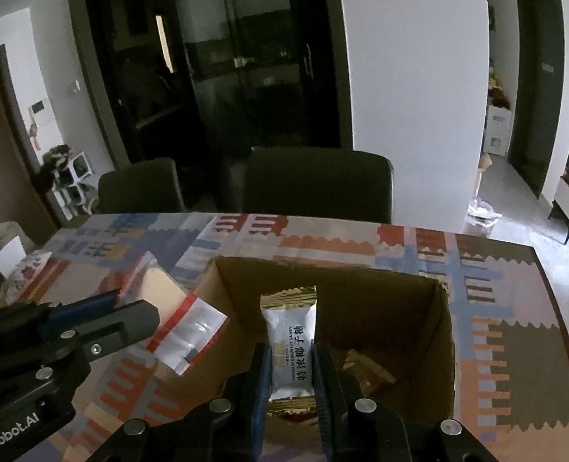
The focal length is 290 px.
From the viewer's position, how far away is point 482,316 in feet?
1.136

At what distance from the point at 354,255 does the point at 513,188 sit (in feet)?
8.526

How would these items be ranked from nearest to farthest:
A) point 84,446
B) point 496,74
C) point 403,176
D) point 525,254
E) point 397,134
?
point 84,446 < point 525,254 < point 397,134 < point 403,176 < point 496,74

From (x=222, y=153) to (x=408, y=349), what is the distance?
1531 millimetres

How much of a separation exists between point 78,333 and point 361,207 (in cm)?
58.8

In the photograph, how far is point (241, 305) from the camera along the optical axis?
0.334 metres

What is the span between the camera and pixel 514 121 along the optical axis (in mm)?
2291

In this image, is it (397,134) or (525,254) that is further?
(397,134)

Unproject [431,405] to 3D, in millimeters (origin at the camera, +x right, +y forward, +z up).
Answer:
(123, 180, -140)

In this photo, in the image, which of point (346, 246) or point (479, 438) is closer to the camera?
point (479, 438)

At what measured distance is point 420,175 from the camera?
123.0 cm

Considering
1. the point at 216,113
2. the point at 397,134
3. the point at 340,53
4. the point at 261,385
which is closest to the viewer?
the point at 261,385

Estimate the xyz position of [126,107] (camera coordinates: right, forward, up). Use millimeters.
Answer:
(-1081, 1632, 901)

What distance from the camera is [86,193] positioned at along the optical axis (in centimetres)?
172.2

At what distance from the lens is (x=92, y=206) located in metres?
1.702

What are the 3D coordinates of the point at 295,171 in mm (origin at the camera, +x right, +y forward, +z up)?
(26, 667, 141)

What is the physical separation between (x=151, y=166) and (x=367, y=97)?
89.3 cm

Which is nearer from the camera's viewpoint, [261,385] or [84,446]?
[261,385]

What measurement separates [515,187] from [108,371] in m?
3.078

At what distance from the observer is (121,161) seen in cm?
173.0

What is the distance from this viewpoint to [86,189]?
1.705 metres

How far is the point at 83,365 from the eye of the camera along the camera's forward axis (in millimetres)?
75

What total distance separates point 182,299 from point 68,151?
2244 mm
